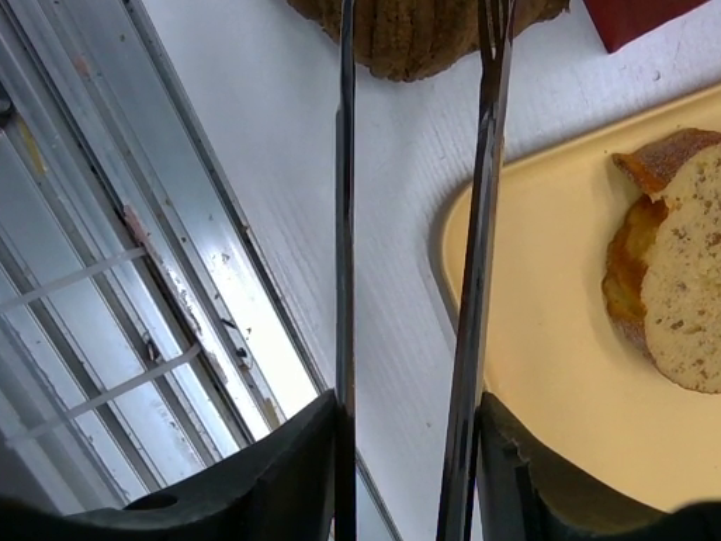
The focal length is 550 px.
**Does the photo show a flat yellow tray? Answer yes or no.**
yes

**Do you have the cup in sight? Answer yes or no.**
no

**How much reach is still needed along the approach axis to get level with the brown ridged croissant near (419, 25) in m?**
0.142

